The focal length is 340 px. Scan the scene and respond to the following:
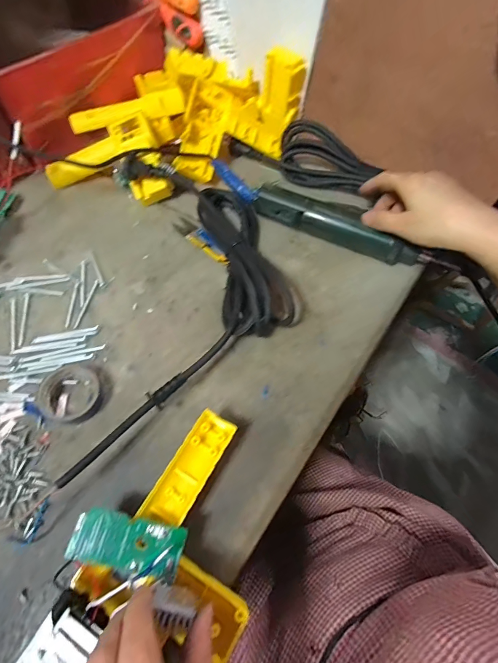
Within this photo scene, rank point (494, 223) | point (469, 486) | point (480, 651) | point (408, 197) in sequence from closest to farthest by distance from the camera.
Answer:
point (480, 651) → point (494, 223) → point (408, 197) → point (469, 486)

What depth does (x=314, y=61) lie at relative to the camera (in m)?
0.43

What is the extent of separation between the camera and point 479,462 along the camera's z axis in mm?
1090

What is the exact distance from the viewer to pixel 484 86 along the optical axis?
0.37 meters

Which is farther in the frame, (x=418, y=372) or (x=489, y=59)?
(x=418, y=372)

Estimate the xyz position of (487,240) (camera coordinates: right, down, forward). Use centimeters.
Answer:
(20.8, -7.9, 29.4)

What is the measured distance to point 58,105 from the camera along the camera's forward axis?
1.454ft

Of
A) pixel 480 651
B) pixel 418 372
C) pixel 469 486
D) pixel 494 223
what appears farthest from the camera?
pixel 418 372

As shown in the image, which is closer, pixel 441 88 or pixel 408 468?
pixel 441 88

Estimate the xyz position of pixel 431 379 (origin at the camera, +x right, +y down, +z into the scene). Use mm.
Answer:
(648, 170, 1203)

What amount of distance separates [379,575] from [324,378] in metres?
0.20

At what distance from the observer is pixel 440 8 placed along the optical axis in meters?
0.35

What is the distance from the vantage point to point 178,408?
0.32 m

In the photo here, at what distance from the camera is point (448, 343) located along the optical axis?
50.20 inches

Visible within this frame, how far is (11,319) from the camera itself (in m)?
0.36

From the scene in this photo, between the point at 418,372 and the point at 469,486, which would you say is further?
the point at 418,372

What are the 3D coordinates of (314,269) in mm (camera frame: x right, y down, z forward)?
(80, -76, 412)

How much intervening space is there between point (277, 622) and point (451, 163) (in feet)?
1.86

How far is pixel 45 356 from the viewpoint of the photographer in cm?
34.1

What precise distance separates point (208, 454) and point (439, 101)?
473 mm

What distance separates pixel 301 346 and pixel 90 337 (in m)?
0.22

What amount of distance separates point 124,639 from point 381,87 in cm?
57.7

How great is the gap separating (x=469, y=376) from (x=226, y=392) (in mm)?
1198
